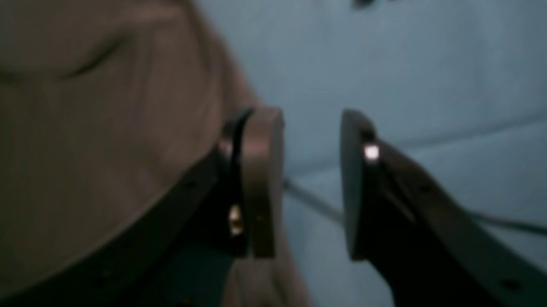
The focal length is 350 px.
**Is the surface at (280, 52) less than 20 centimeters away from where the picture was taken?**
no

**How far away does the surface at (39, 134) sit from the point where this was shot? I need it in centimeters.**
31.6 centimeters

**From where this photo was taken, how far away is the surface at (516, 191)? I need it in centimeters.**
19.6 centimeters

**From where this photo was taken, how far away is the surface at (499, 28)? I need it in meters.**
0.210 meters

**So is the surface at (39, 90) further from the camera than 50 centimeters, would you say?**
no

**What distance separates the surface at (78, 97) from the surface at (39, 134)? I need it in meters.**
0.047 meters

